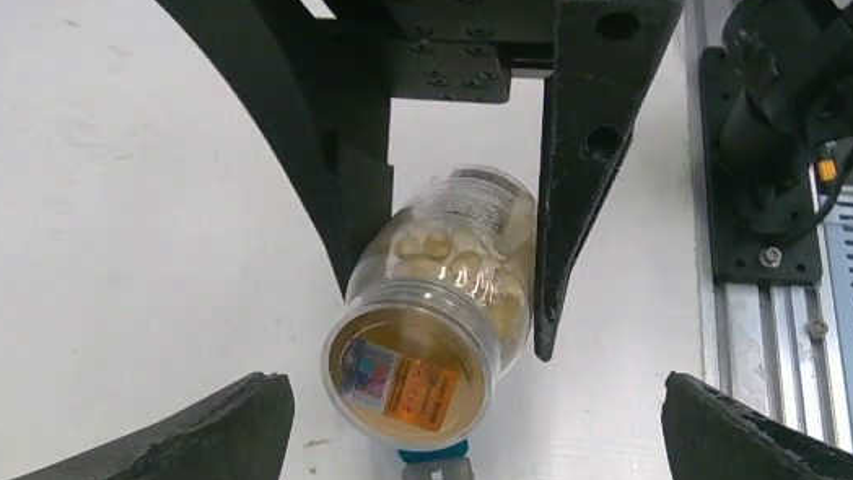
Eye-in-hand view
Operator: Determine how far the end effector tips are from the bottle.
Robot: 2.1 centimetres
